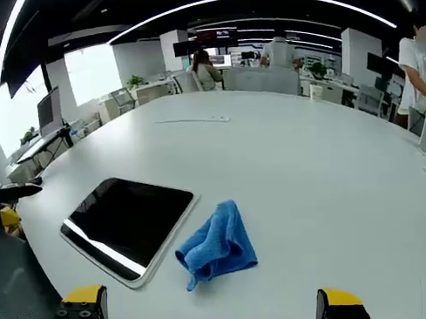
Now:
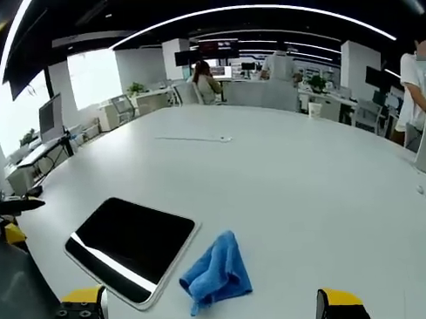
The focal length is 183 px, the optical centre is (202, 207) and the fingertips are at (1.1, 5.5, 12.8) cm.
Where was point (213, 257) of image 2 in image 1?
[213, 225]
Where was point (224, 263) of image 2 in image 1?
[224, 230]
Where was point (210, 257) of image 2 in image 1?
[209, 226]
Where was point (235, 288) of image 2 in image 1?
[237, 259]
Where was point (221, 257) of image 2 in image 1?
[221, 225]
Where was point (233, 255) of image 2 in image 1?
[235, 223]
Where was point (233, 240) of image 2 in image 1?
[234, 209]
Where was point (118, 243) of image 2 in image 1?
[114, 221]
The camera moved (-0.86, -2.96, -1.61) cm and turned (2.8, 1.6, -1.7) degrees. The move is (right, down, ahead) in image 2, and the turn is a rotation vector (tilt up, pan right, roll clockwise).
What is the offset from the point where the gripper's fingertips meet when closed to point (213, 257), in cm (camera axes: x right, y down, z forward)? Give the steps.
Match in image 1: (213, 225)
Lens distortion: small
With the camera's turn undone = (213, 225) rotated by (-2.8, -1.6, 1.7) degrees = (207, 234)
Disparity in y = 234 - 257 = -23 px
Pixels from centre = 234 - 207 = 27 px
Depth = (focal length * move down - pixels from centre * move ahead) / disparity = (183 * (-2.96) - 27 * (-1.61)) / (-23) = (-541.68 - (-43.47)) / (-23) = -498.21 / (-23) = 21.7 cm
Right of the camera ~ 1.4 cm
Down from the camera ~ 6.1 cm
From the fingertips = (right, down, depth) - fingertips = (1.4, 6.1, 21.7) - (1.1, 5.5, 12.8) = (0.3, 0.6, 8.9) cm
Would the fingertips close on that exact spot? no
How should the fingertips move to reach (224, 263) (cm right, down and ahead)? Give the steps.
Match in image 1: (224, 230)
Lens distortion: too large to triangulate
Estimated depth ~ 20.8 cm
Right of the camera ~ 2.6 cm
Down from the camera ~ 6.6 cm
From the fingertips = (right, down, depth) - fingertips = (2.6, 6.6, 20.8) - (1.1, 5.5, 12.8) = (1.5, 1.1, 8.0) cm
Would the fingertips close on that exact spot? no
